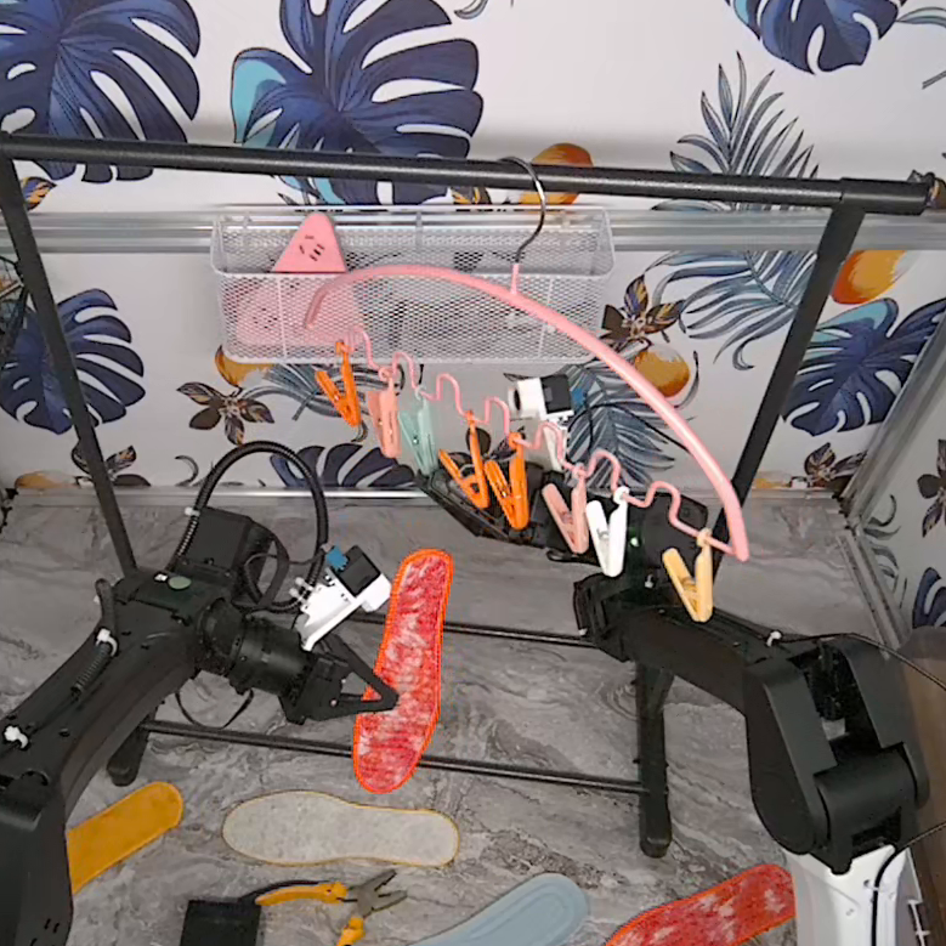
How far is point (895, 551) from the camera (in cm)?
121.0
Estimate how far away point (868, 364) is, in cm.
111.9
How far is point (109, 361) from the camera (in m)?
1.112
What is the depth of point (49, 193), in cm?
94.4
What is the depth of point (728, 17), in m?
0.811
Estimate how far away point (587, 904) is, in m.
0.884
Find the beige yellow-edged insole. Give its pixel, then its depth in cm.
(281, 828), 93.0 cm
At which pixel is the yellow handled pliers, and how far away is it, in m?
(370, 894), 0.884 m
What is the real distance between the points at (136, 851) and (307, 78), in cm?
77.0
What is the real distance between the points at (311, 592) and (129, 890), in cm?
38.4
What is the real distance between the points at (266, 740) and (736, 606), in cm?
60.6
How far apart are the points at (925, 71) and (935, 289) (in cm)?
25.7
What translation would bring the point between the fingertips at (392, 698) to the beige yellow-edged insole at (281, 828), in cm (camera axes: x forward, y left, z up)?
12.0, 11.3, -14.7
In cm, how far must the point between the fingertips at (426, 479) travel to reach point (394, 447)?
4.6
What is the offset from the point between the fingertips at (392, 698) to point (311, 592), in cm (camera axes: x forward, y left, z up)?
-5.9, 6.8, 9.5
